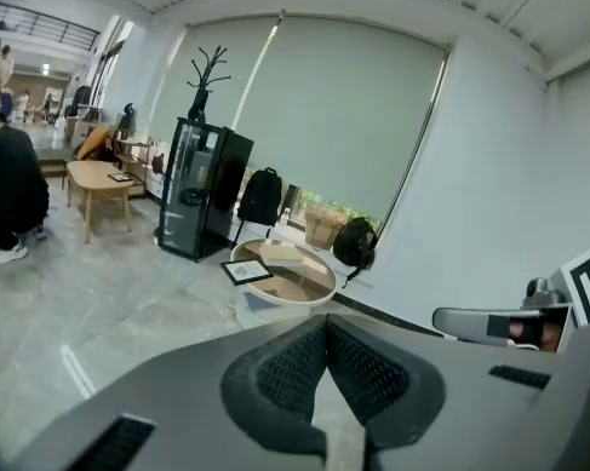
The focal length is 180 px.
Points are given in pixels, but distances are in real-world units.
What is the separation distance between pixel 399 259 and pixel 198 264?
1.673m

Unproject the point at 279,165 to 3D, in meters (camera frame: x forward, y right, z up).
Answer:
(1.724, -0.165, 0.684)

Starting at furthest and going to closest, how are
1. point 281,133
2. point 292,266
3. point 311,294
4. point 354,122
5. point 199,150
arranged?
point 281,133 > point 354,122 > point 199,150 > point 292,266 > point 311,294

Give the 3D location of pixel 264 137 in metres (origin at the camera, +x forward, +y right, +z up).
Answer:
(1.712, -0.327, 0.980)

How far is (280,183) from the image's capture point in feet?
5.568

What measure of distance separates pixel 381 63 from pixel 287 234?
186.7 centimetres

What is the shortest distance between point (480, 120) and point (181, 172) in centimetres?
235.2

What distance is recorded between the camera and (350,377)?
0.246ft

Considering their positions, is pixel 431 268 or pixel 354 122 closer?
pixel 431 268

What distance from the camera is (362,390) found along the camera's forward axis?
0.212ft

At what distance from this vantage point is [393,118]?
1279mm

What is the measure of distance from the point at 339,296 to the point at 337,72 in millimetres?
2123

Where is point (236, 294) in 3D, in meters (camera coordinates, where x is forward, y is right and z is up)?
(1.357, -0.444, -0.447)

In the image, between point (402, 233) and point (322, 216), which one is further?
point (322, 216)

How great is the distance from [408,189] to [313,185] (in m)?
0.844

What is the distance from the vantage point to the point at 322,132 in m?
1.518

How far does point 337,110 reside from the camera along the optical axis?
1.427m

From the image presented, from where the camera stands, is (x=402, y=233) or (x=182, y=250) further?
(x=182, y=250)

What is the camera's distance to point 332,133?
1.492 m

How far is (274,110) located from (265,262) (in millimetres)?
1525

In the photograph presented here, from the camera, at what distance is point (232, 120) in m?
1.791

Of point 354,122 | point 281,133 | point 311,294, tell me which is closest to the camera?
point 311,294

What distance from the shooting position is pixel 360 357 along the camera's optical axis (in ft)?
0.231
